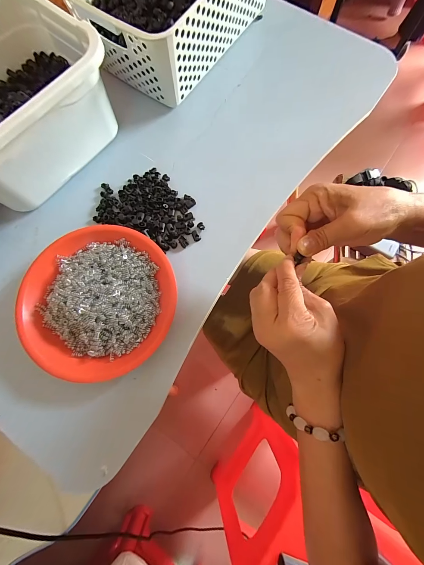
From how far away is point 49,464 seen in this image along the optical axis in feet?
0.905

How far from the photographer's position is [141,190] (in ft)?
1.217

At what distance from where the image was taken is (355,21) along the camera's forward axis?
127.0 cm

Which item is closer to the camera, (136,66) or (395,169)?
(136,66)

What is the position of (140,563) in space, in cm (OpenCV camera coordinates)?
(-14.9, 58.9, 51.3)

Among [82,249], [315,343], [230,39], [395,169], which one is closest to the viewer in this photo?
[315,343]

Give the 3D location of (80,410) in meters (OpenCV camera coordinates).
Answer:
(-0.162, 0.158, 0.304)

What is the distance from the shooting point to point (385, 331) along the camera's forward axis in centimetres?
19.9

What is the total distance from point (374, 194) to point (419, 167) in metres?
1.469

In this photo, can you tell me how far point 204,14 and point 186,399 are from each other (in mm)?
981

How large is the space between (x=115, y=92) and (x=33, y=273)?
1.113 ft

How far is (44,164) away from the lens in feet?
1.073

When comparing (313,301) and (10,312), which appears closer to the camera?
(313,301)

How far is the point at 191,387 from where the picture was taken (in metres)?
0.912

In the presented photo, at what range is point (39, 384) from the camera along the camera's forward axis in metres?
0.311

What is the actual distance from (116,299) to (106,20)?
34.4cm

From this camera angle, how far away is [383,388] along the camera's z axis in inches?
7.04

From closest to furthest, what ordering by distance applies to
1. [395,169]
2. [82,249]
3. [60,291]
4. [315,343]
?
[315,343] → [60,291] → [82,249] → [395,169]

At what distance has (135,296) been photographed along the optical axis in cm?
31.3

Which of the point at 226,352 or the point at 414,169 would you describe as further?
the point at 414,169

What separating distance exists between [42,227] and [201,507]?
1.011 metres

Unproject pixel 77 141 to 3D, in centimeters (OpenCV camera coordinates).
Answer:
(-19.0, -20.0, 34.7)

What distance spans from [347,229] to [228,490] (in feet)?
2.432
